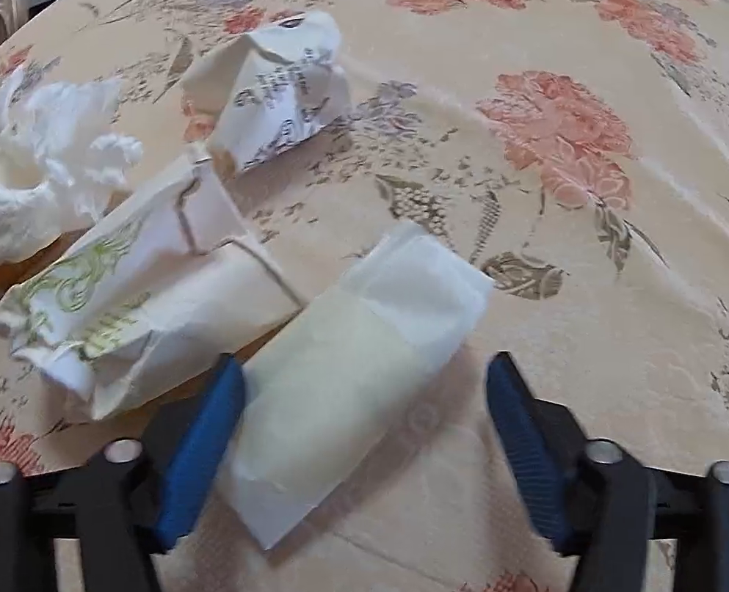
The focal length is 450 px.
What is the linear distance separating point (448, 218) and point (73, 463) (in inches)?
6.43

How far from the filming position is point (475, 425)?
0.132 metres

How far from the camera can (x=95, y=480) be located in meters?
0.066

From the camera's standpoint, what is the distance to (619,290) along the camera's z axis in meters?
0.157

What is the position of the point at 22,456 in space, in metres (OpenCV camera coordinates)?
(-0.119, 0.060, 0.118)

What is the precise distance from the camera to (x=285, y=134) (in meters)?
0.172

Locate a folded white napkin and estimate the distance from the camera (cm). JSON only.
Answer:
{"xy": [357, 361], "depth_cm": 11.4}

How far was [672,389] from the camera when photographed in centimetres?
13.5

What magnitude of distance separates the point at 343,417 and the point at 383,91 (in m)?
0.173

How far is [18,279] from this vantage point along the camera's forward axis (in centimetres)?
15.1

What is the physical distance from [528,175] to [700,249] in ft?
0.300

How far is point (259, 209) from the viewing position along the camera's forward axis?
0.571ft

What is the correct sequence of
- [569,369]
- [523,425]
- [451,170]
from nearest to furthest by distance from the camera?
[523,425] → [569,369] → [451,170]

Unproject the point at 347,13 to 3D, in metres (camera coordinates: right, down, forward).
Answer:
(-0.012, -0.192, 0.266)

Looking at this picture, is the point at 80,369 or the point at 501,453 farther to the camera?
the point at 501,453

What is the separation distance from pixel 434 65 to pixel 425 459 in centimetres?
20.8

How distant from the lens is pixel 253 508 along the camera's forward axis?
10.5 centimetres

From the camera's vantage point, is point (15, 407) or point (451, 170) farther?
point (451, 170)
